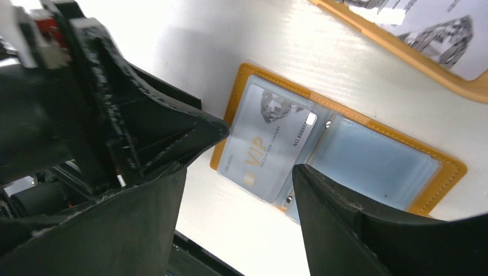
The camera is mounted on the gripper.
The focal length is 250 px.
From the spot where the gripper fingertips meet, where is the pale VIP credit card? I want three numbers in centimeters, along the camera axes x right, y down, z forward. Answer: (2.2, -1.1, 4.0)
